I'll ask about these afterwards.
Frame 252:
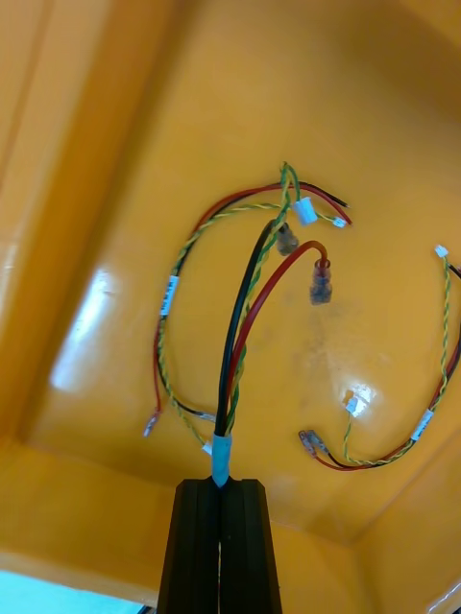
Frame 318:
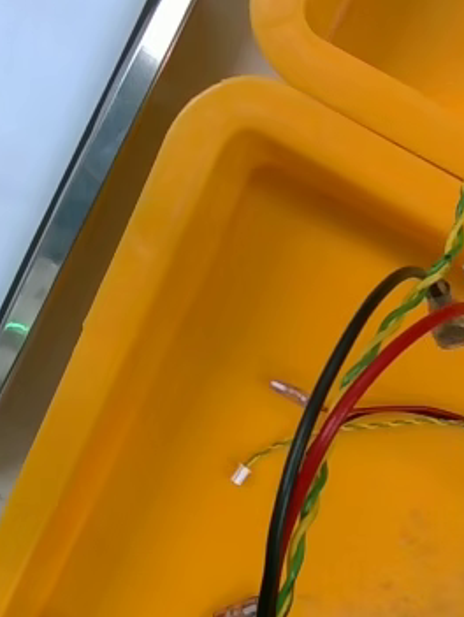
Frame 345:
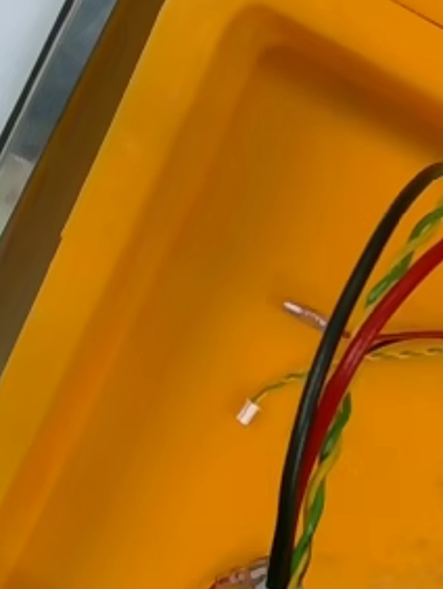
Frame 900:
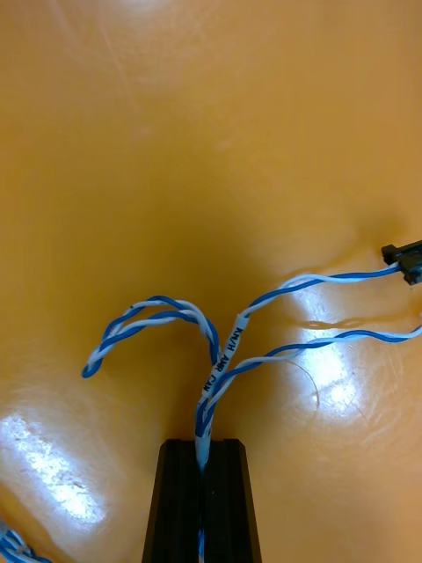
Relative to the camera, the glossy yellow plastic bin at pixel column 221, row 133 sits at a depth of 2.9 inches.
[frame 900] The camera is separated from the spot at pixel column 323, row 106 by 2.9 inches.
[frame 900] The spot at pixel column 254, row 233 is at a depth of 3.3 inches.
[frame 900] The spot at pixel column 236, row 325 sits 3.5 inches from the camera.
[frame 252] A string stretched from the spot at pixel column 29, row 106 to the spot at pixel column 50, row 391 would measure 6.6 inches.
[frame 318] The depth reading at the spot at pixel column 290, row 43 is 8.1 inches.
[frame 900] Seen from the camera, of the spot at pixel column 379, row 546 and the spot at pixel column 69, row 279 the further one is the spot at pixel column 379, row 546.
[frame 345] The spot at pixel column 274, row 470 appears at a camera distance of 11.9 inches.
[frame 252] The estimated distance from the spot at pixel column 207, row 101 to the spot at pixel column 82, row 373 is 6.4 inches.
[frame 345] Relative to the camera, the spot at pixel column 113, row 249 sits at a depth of 8.8 inches.
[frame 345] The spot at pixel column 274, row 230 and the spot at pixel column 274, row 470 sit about 3.5 inches from each other.
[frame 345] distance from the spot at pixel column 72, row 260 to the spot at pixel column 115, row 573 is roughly 5.9 inches
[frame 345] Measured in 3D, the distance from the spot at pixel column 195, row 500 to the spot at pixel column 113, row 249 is 4.9 inches.
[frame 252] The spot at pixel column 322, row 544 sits 11.4 inches from the camera.
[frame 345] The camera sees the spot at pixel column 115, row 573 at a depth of 12.7 inches.
